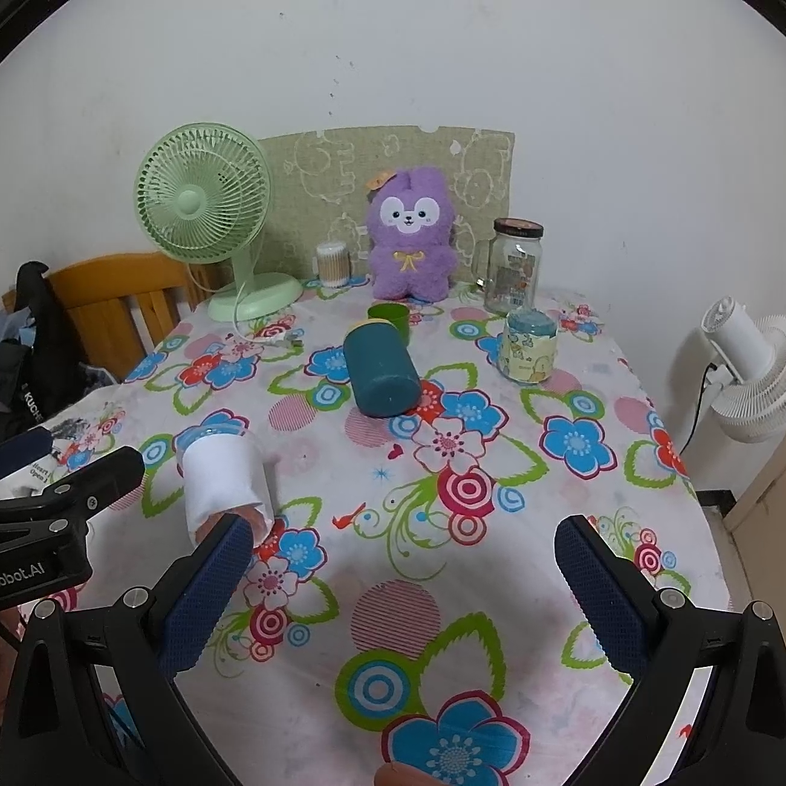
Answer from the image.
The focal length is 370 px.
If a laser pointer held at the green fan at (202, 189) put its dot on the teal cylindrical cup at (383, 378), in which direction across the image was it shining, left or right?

Right.

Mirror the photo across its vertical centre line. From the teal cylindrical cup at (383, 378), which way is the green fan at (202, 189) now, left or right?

Right.

